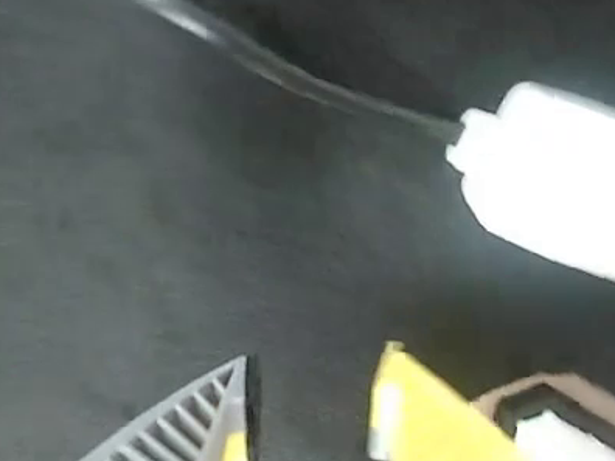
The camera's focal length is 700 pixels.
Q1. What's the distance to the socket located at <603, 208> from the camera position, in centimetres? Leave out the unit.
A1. 16.4

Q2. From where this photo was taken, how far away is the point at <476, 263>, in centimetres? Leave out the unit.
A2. 17.8

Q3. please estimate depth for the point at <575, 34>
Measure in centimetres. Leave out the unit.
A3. 15.5

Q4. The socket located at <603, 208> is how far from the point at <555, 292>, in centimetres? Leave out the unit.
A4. 2.9

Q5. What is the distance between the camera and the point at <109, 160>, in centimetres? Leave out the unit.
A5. 16.2

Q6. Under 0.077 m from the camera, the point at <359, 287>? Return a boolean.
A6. False

